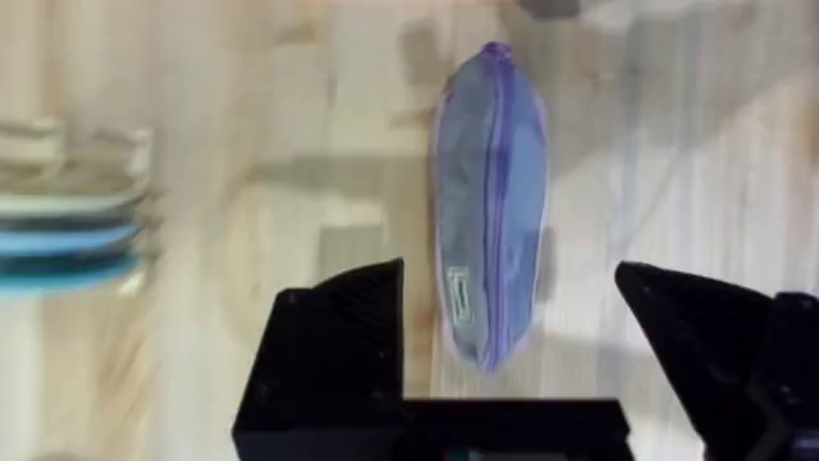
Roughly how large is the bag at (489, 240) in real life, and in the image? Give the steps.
True span ≈ 21.2 cm
Edges: (489, 44), (489, 370)
Apparent span = 370 - 44 = 326 px
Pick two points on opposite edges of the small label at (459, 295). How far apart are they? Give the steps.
True span ≈ 4.1 cm
Edges: (456, 266), (463, 325)
Apparent span = √((463 - 456)² + (325 - 266)²) = 59 px
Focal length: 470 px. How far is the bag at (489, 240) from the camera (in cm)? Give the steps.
Distance = focal length · true span / apparent span = 470 · 21.2 / 326 = 30.6 cm
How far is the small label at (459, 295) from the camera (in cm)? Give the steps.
Distance = focal length · true span / apparent span = 470 · 4.1 / 59 = 32.7 cm
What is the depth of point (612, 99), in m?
0.378
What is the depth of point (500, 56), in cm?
29.4
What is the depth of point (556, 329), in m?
0.386
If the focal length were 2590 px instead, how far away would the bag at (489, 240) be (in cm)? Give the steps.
Distance = focal length · true span / apparent span = 2590 · 21.2 / 326 = 168.4 cm
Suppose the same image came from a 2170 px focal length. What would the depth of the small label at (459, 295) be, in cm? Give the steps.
Distance = focal length · true span / apparent span = 2170 · 4.1 / 59 = 150.8 cm
